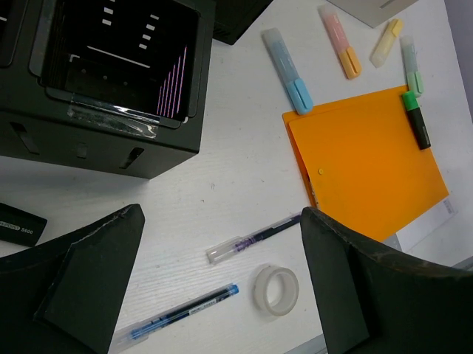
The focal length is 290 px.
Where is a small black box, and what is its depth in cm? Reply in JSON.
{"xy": [18, 225], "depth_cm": 22.3}
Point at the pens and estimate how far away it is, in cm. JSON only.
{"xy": [255, 237], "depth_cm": 32.7}
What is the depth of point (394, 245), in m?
0.425
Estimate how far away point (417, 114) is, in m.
0.499
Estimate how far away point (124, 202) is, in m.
0.271
